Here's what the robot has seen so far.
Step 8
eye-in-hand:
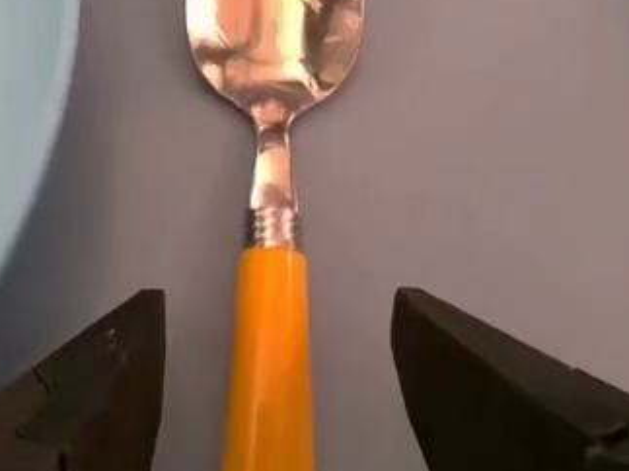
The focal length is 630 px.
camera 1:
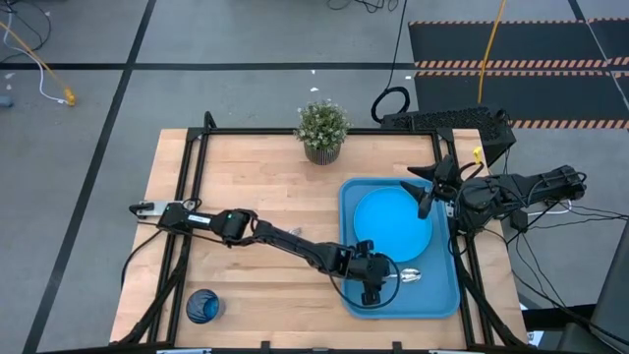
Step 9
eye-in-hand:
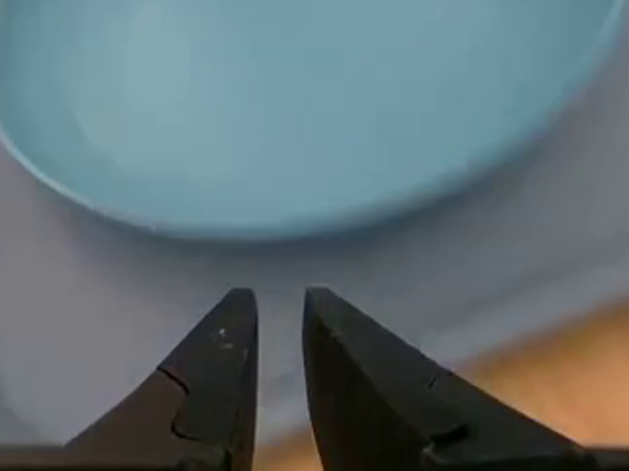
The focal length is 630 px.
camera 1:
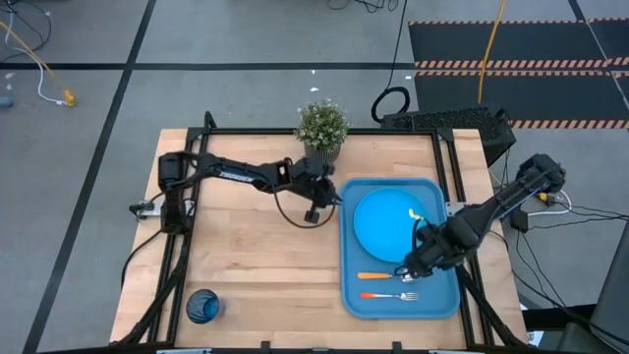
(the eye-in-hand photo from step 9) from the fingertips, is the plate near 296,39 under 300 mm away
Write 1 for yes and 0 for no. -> 1
